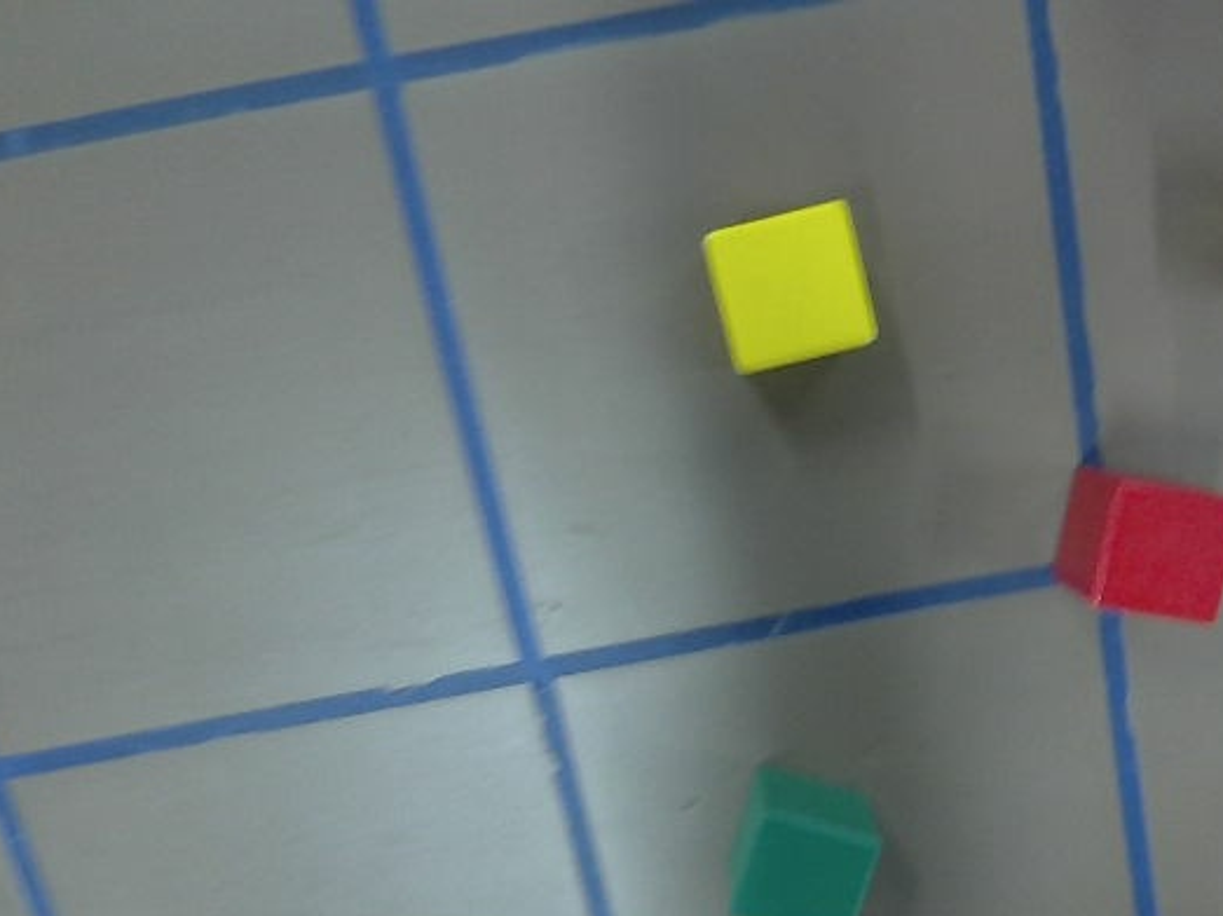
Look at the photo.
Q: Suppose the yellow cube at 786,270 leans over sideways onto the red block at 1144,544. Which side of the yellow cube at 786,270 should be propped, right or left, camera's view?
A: right
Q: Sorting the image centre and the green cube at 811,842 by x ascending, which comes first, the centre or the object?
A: the centre
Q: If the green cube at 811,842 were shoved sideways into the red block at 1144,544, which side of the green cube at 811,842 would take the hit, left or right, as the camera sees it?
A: right
